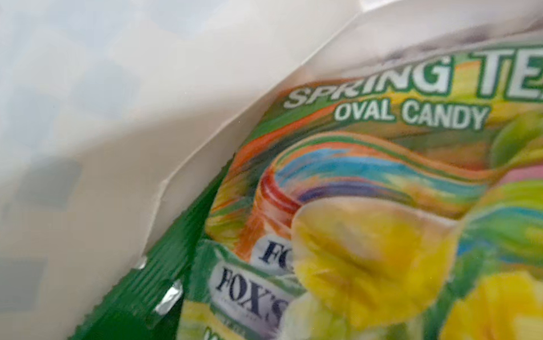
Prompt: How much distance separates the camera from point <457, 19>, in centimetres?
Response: 9.3 cm.

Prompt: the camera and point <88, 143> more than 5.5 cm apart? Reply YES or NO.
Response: YES.

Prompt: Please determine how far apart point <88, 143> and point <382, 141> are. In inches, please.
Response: 2.6 in.

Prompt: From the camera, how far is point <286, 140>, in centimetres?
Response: 10.2 cm.

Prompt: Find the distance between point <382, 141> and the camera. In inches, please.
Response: 3.5 in.

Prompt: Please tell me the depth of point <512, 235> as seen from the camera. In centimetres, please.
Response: 6.3 cm.

